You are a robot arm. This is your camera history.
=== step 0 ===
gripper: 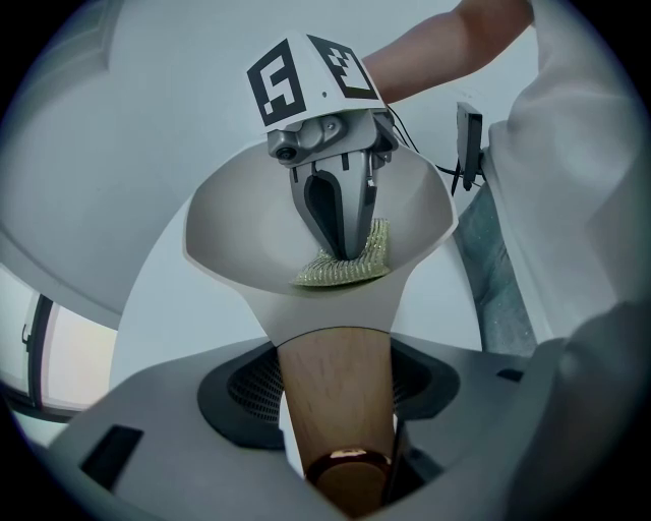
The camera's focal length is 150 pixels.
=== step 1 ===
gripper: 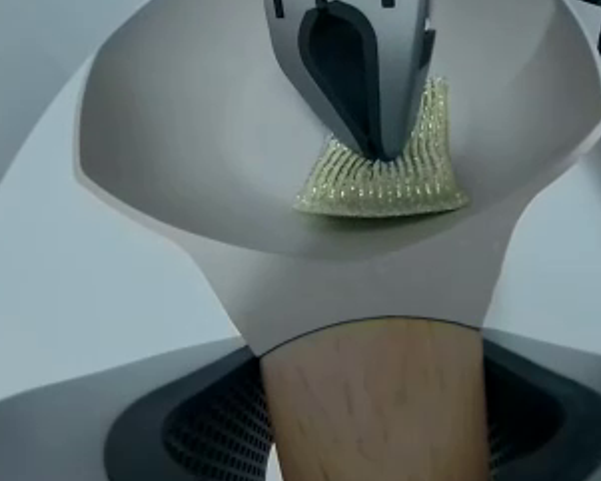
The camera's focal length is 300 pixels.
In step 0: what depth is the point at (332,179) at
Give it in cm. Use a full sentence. The z-distance from the camera to the point at (332,179) is 13.1 centimetres.
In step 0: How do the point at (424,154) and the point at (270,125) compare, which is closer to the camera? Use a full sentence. Of the point at (424,154) and the point at (270,125), the lower depth value goes to the point at (270,125).
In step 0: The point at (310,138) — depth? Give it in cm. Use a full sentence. In camera coordinates, the point at (310,138) has a depth of 10.6 centimetres.
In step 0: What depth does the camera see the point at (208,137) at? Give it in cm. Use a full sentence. Along the camera's viewing axis, the point at (208,137) is 50.1 centimetres out.
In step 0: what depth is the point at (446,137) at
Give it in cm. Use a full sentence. The estimated depth of the point at (446,137) from the camera is 39.4 centimetres.
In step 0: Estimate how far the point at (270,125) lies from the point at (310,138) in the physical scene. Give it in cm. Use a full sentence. The estimated distance from the point at (270,125) to the point at (310,138) is 3.7 centimetres.
